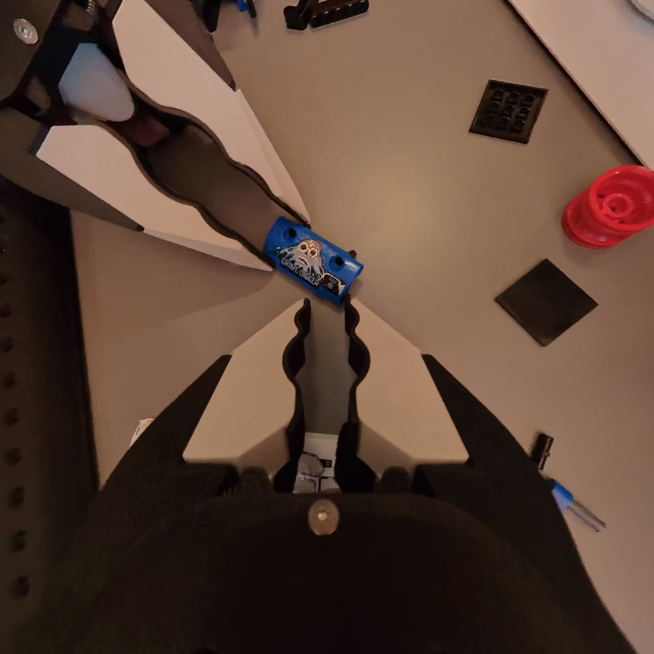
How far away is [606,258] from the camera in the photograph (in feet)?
0.448

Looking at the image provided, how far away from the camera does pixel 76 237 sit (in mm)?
193

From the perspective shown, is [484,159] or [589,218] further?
[484,159]

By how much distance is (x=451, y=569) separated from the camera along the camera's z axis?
0.142 ft

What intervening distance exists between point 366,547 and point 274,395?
4.3 cm

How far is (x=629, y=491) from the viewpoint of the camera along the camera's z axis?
0.121 metres

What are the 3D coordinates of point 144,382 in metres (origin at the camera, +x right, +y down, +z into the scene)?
(-0.112, 0.034, 0.169)

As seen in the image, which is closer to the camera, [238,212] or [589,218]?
[589,218]

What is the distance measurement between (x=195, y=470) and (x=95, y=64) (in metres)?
0.160

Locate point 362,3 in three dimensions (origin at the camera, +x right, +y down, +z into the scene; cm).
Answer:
(2.3, -20.7, 17.6)

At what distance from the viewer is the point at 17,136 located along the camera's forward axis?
0.335 ft

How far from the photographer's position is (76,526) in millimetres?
149

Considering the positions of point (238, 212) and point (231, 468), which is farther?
point (238, 212)

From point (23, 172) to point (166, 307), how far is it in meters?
0.084

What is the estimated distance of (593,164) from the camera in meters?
0.144

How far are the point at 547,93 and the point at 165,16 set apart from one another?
18.7cm

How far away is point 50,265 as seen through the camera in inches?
7.05

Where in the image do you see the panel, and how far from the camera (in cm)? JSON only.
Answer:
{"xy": [311, 262], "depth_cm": 14.7}
